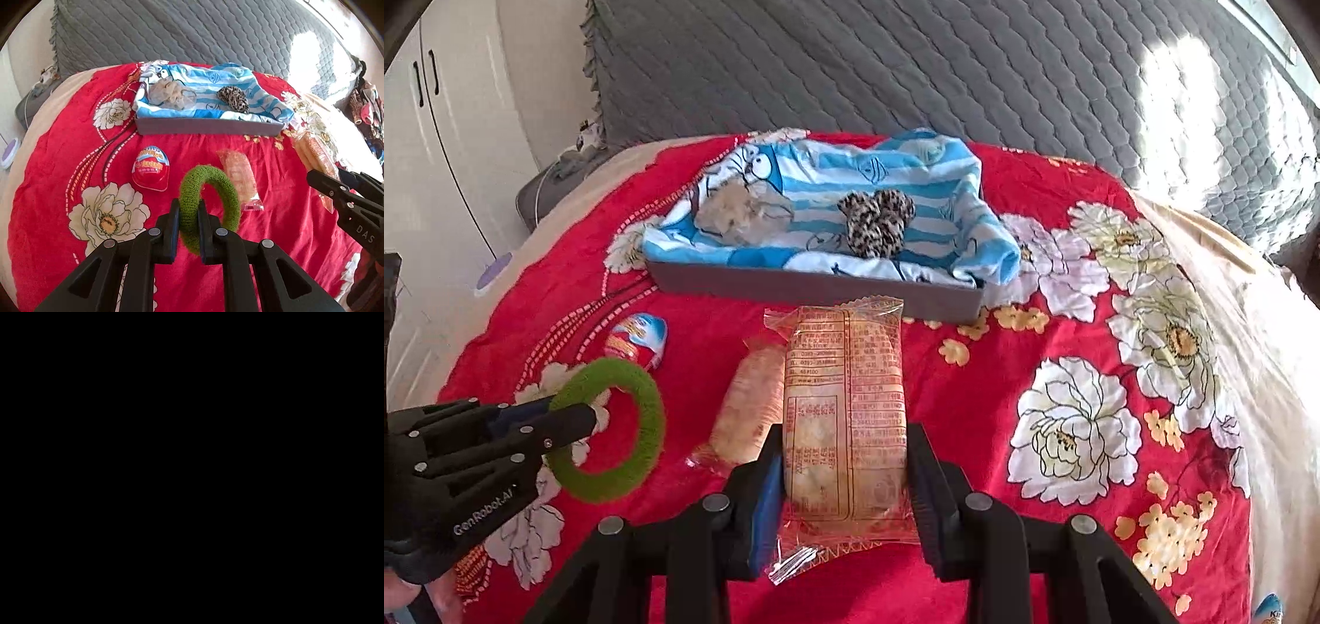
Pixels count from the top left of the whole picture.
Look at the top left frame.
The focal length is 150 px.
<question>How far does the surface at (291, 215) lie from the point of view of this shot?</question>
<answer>Roughly 19.5cm.</answer>
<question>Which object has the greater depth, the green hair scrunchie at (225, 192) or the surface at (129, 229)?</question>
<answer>The surface at (129, 229).</answer>
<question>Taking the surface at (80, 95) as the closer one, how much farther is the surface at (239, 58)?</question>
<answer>Roughly 21.1cm.</answer>
